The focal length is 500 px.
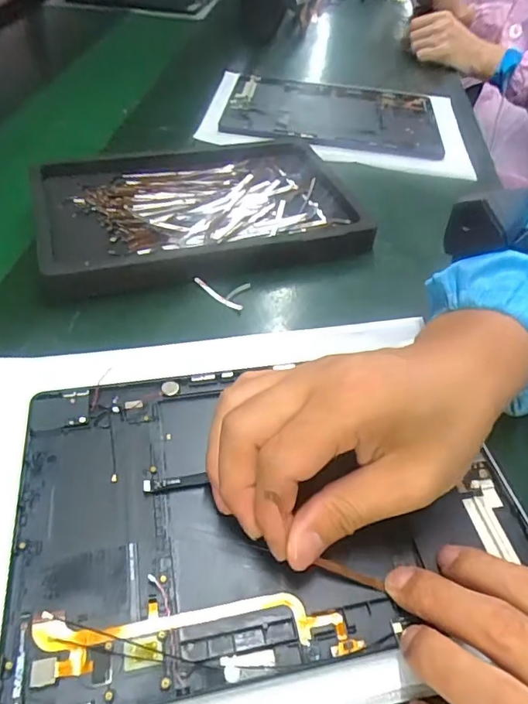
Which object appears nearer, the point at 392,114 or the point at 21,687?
the point at 21,687

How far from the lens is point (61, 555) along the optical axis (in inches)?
8.71

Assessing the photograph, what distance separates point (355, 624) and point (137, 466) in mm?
125

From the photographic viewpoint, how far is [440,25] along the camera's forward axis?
70.4 cm

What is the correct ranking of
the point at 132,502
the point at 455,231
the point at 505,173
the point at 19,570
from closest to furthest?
1. the point at 19,570
2. the point at 132,502
3. the point at 455,231
4. the point at 505,173

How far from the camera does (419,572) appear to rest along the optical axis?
0.21 metres

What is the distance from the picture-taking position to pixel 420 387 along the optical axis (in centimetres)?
21.1

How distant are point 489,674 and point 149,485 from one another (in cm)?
15.8

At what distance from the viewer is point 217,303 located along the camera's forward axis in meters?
0.34

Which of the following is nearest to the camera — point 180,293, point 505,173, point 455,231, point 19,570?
point 19,570

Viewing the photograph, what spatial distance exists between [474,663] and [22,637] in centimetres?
16.9

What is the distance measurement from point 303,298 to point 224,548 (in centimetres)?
18.8

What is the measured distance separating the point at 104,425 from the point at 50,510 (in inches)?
1.99

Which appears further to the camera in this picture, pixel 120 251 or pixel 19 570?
pixel 120 251

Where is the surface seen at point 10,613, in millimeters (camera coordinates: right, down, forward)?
(-103, 107, 203)

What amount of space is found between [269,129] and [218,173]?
0.12 metres

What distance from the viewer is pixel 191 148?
1.475ft

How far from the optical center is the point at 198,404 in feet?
0.93

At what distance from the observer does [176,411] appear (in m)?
0.28

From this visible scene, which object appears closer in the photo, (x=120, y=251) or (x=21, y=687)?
(x=21, y=687)

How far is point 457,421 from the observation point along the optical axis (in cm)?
21.7

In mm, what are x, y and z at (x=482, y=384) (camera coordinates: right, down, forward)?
(100, 15, 228)

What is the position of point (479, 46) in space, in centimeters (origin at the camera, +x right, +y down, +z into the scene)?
(30.8, -43.6, 71.3)
